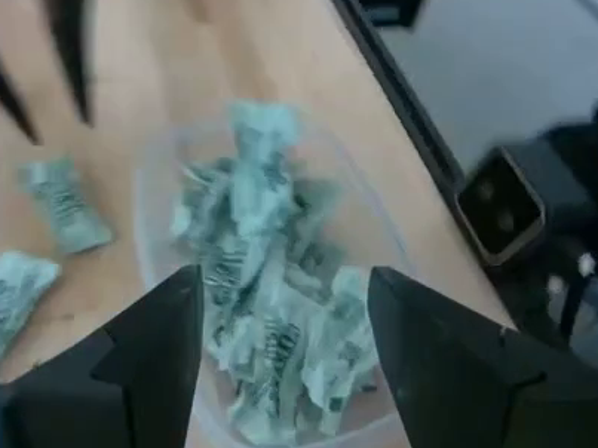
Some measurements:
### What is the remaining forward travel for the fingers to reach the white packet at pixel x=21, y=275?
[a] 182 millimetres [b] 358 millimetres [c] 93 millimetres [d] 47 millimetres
c

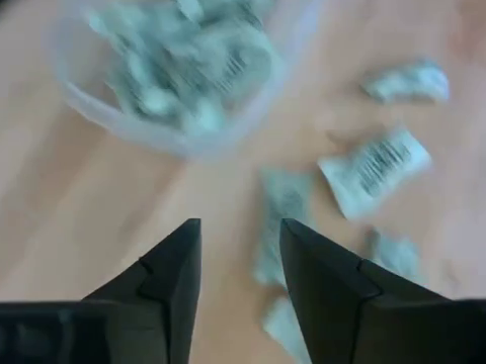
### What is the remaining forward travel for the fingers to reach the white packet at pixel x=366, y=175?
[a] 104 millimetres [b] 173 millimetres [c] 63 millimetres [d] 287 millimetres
c

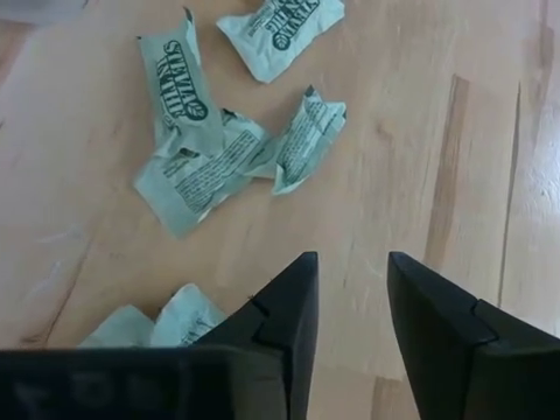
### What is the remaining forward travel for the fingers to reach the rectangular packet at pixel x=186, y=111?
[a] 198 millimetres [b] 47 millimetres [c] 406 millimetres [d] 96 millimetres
b

